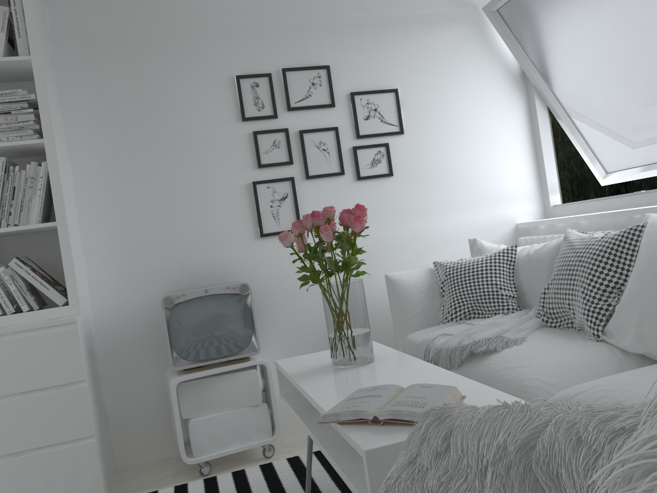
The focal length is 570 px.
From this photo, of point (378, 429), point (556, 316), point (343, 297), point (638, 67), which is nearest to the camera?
point (378, 429)

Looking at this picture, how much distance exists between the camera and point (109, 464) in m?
2.70

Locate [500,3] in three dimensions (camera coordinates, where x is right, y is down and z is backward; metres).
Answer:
(0.99, -1.40, -3.28)

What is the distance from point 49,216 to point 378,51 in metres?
1.99

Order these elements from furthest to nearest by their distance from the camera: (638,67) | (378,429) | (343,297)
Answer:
(638,67) → (343,297) → (378,429)

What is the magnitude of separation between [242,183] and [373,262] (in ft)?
2.83

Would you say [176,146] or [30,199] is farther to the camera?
[176,146]

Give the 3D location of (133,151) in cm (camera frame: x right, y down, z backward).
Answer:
(-101, -49, -294)

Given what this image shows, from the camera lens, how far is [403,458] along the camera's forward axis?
3.18 ft

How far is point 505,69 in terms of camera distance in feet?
11.5

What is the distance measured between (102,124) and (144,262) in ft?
2.41

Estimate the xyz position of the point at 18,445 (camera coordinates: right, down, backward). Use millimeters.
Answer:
(-1293, 828, -2372)

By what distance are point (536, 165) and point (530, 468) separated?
10.0 feet

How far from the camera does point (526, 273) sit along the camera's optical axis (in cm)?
280

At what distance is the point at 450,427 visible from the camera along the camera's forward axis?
2.95ft

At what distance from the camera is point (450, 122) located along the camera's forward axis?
134 inches

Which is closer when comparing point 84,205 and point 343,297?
point 343,297

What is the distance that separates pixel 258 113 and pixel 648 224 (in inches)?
77.4

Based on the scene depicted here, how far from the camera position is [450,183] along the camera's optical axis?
3.40 meters

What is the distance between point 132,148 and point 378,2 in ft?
5.38

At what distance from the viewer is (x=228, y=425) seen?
2638 millimetres

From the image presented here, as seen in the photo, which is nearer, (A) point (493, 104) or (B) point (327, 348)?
(B) point (327, 348)

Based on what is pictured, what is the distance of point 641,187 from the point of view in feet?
26.6
